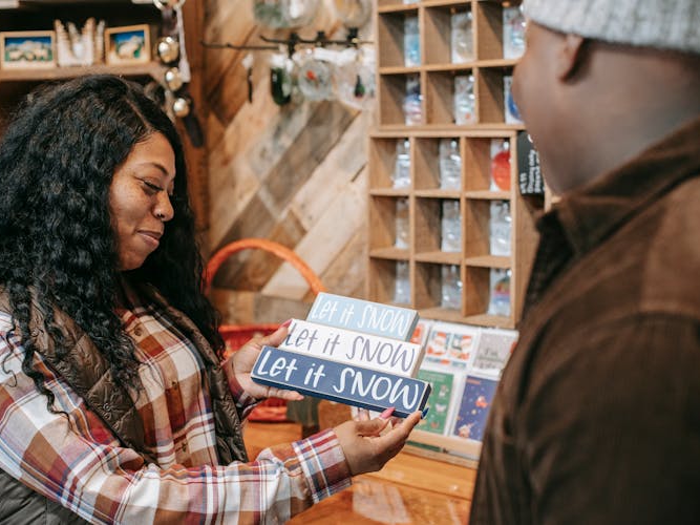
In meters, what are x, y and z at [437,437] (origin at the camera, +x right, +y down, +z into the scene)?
(0.23, 0.46, 2.36)

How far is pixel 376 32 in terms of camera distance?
2687mm

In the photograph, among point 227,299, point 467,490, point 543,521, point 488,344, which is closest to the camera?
point 543,521

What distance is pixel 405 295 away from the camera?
113 inches

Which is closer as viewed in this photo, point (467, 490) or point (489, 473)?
point (489, 473)

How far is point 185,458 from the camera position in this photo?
1.69 m

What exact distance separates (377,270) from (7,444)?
1594 mm

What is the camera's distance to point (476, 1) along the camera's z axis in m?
2.47

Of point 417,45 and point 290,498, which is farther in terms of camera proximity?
point 417,45

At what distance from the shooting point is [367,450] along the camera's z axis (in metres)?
1.56

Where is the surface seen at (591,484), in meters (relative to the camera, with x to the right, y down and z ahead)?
(0.17, 0.16, 0.65)

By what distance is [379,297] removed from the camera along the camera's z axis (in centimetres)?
284

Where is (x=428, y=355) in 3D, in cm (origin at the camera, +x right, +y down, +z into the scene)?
(22, 26, 255)

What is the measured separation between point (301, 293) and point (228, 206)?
486 mm

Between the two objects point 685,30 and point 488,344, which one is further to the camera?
point 488,344

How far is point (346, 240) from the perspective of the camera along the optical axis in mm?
3297

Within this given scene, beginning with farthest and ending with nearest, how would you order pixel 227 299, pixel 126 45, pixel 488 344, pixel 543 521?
1. pixel 227 299
2. pixel 126 45
3. pixel 488 344
4. pixel 543 521

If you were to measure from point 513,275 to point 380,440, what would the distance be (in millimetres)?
1092

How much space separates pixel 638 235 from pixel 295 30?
8.56ft

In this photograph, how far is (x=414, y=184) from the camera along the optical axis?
269 centimetres

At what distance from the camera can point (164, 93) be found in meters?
2.98

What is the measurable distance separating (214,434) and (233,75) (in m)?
2.00

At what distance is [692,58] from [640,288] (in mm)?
202
